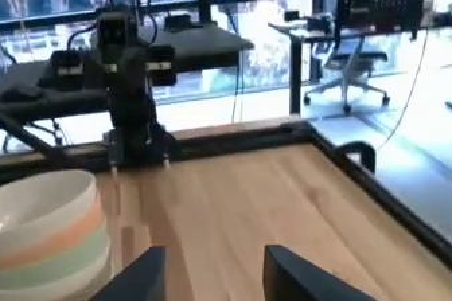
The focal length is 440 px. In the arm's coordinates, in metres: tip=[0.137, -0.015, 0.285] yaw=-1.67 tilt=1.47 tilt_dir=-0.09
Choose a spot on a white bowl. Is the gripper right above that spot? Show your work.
White bowl: at (61, 188)
Where the gripper would land: below the image
Offset right in the image: about -0.153 m
Offset up in the image: about 0.340 m
Image right, in the arm's axes = (cos(yaw), sin(yaw)) = (cos(-1.67), sin(-1.67)) = (-0.099, -0.995)
Image up, in the arm's axes = (-sin(yaw), cos(yaw)) = (0.995, -0.099)
Move = offset right * image right + offset up * image up = -0.153 * (-0.099, -0.995) + 0.340 * (0.995, -0.099) = (0.353, 0.119) m
New position = tip + move = (0.137, -0.015) + (0.353, 0.119) = (0.490, 0.104) m
Length of the move = sqrt(0.353^2 + 0.119^2) = 0.373 m
Lined up (within 0.02 m)? 0.373 >= 0.02, so no
